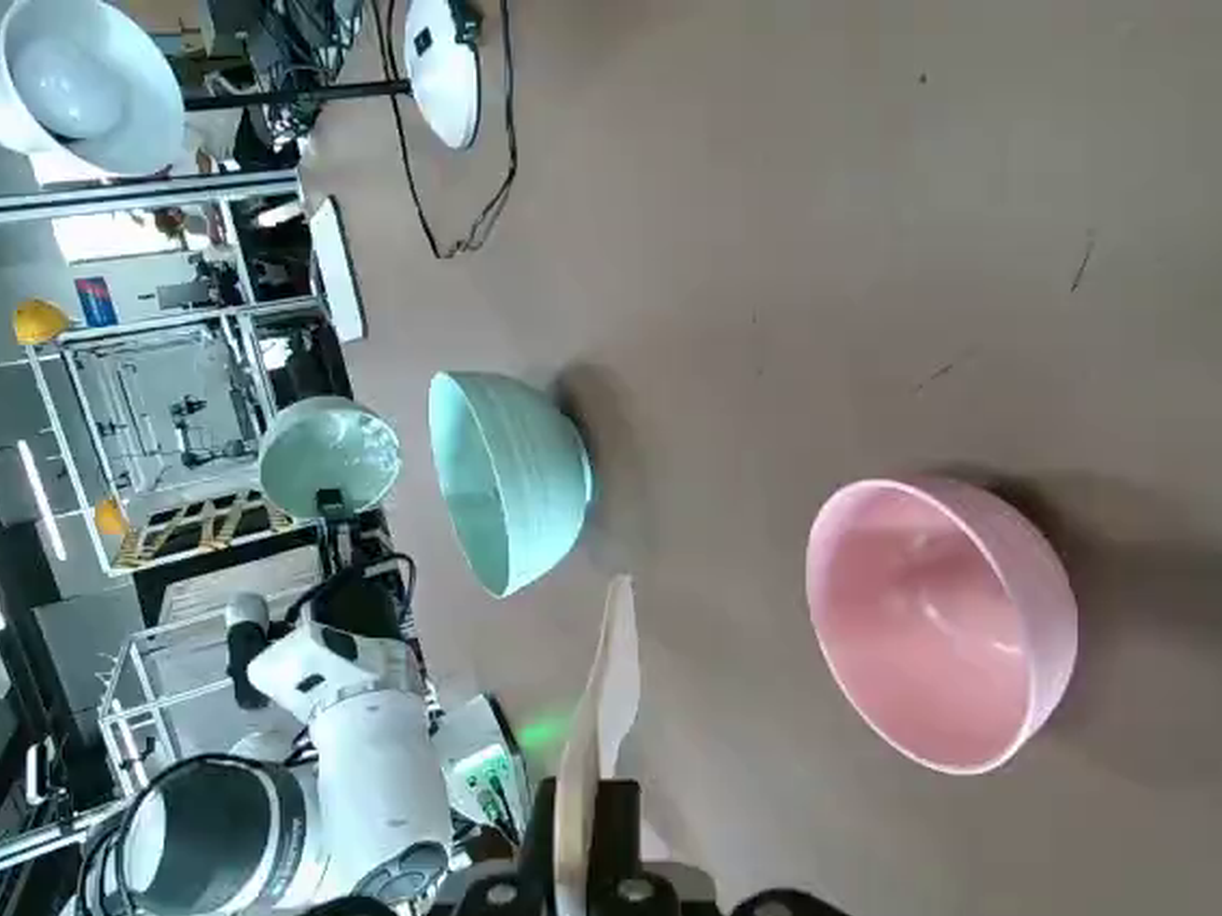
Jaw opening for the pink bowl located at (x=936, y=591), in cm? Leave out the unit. 11.5
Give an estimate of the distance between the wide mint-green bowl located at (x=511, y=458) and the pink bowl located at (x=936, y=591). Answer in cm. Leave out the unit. 35.6
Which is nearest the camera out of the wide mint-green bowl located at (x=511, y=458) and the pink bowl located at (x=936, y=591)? pink bowl
